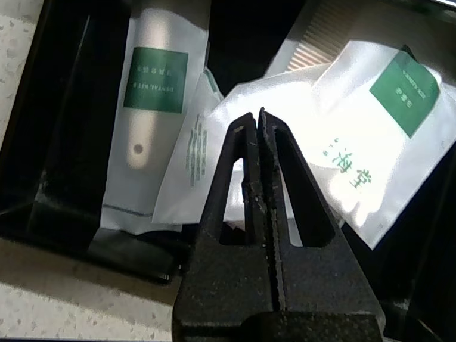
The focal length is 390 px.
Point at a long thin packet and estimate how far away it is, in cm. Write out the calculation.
Location: (152, 106)
Opposite edges: (121, 80), (193, 91)
Size in the image = √((193 − 121)² + (91 − 80)²) = 73 px
True size ≈ 3.3 cm
Distance = focal length × true size ÷ size in the image = 390 × 3.3 ÷ 73 = 17.6 cm
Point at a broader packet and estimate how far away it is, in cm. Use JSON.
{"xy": [379, 128], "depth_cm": 16.6}
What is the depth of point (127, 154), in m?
0.180
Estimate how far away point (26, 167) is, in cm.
17.4
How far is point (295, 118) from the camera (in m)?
0.161
